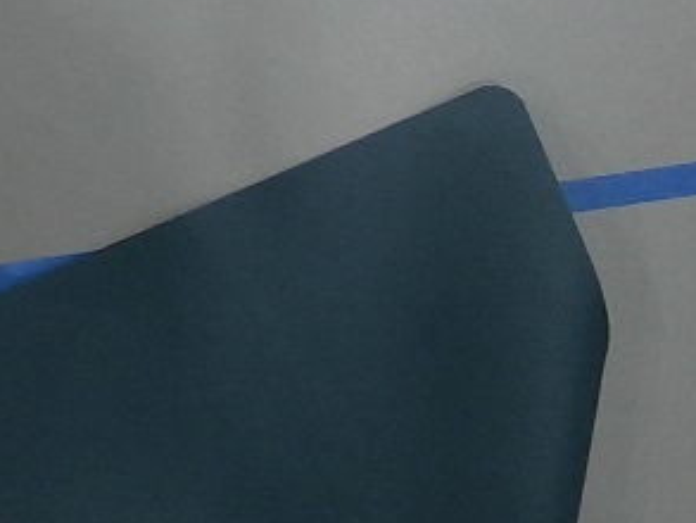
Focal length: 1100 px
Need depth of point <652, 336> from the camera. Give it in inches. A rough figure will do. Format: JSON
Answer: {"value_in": 13}
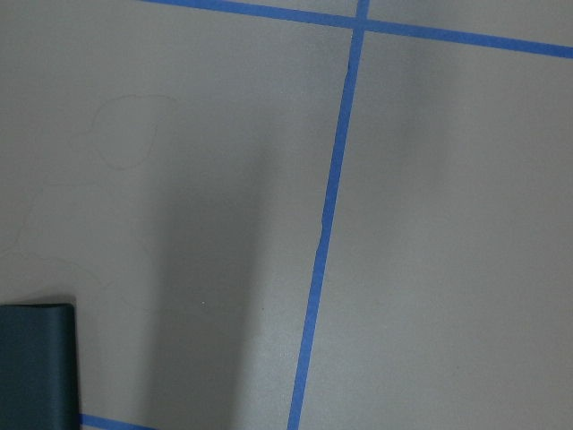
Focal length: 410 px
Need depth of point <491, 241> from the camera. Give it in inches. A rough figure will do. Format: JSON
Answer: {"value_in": 14}
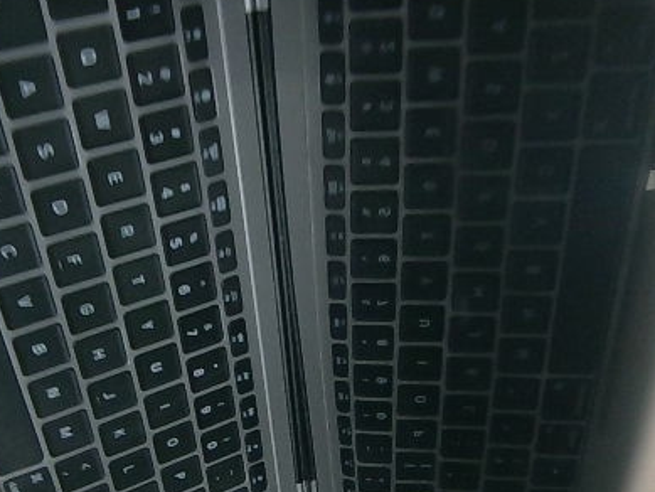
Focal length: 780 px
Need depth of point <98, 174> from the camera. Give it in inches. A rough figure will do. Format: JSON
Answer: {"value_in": 9}
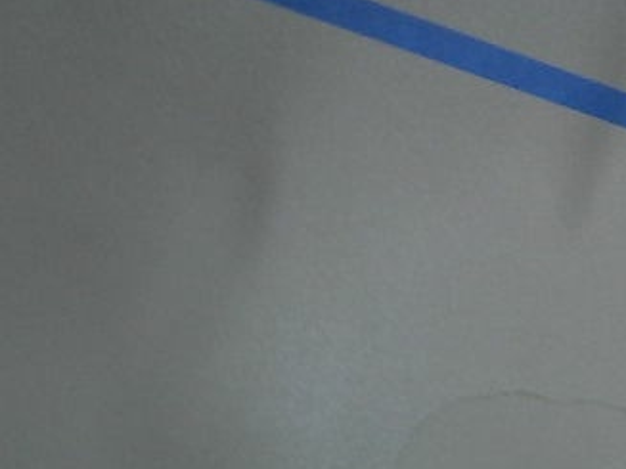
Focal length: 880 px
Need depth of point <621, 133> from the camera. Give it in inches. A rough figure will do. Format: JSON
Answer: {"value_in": 10}
